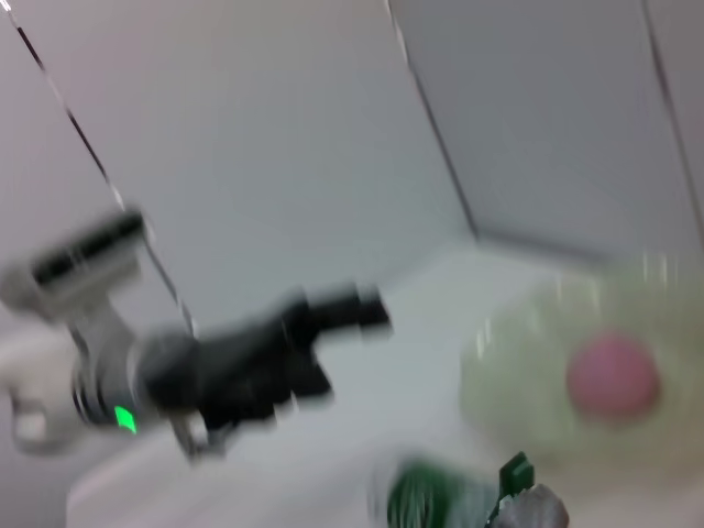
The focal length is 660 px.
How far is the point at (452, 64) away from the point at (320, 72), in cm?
16.4 centimeters
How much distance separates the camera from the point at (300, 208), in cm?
85.5 centimeters
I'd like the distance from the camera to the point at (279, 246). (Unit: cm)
85.7 centimeters
